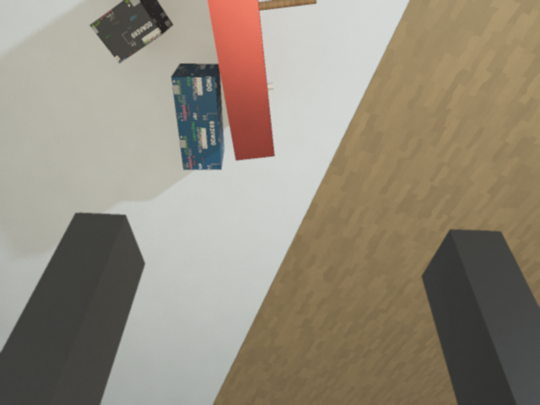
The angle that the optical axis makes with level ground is 56 deg.
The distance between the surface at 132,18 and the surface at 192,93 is 10 cm.
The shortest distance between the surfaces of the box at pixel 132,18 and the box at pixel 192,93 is 4 cm.
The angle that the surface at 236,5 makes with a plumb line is 90 deg.
